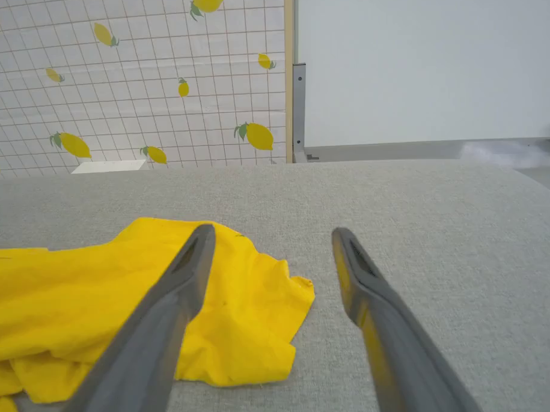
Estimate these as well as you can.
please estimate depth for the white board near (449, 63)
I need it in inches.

37.6 in

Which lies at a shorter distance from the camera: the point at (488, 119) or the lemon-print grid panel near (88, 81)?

the lemon-print grid panel near (88, 81)

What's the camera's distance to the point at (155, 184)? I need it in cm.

36.9 cm

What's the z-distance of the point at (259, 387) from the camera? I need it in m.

0.172 m

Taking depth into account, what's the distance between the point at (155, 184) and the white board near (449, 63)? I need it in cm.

101.4 cm

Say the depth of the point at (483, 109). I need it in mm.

1047 mm

